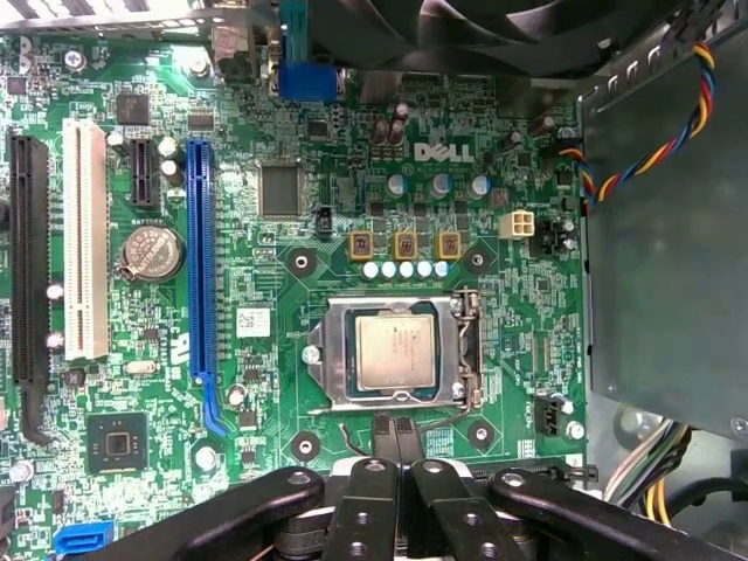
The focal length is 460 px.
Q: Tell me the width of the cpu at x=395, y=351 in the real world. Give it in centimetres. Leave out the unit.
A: 3.2
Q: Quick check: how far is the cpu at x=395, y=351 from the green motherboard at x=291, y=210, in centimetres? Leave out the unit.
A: 7.1
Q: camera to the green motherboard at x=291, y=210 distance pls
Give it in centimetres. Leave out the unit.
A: 18.7
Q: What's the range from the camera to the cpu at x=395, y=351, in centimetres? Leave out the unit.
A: 18.8
